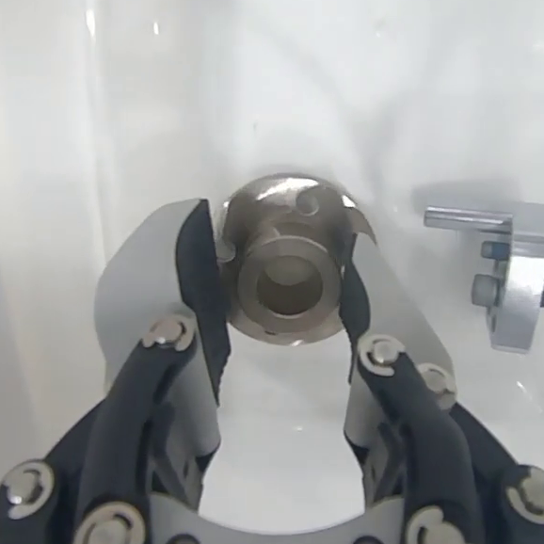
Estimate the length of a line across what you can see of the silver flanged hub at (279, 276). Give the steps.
Actual size ≈ 5.1 cm
Edge pixels: (257, 338), (315, 177)
Apparent size = √((315 - 257)² + (338 - 177)²) = 171 px
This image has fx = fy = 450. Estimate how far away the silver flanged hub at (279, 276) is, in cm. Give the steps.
Distance = focal length · actual size / apparent size = 450 · 5.1 / 171 = 13.4 cm
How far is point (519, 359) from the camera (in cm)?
15.3
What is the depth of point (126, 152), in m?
0.136
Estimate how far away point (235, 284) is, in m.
0.131
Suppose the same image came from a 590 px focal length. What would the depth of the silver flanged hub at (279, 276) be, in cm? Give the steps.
Distance = focal length · actual size / apparent size = 590 · 5.1 / 171 = 17.6 cm
